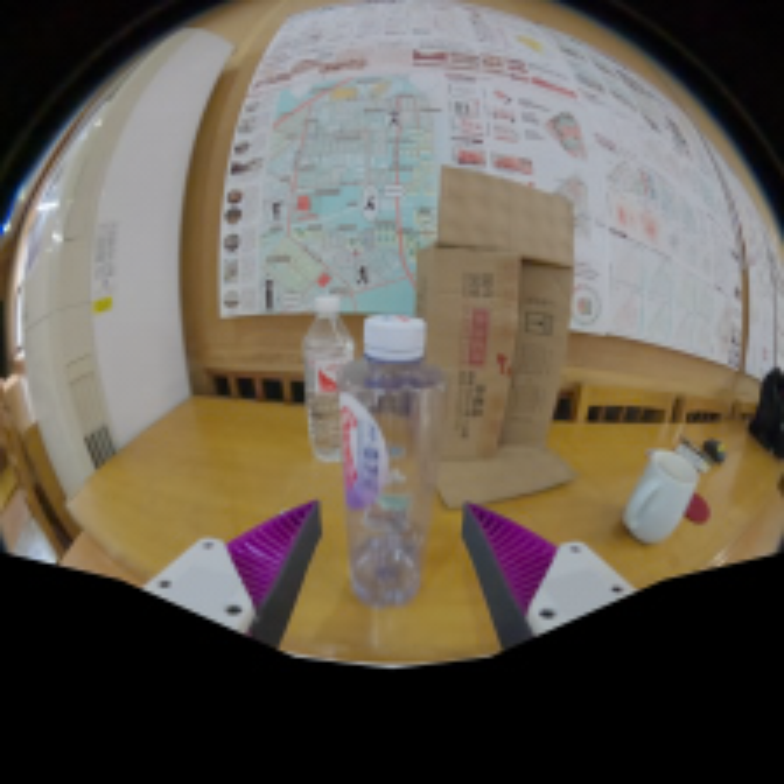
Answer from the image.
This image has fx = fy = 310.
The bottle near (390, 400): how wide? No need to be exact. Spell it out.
five centimetres

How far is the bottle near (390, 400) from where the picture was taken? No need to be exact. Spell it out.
fifteen centimetres

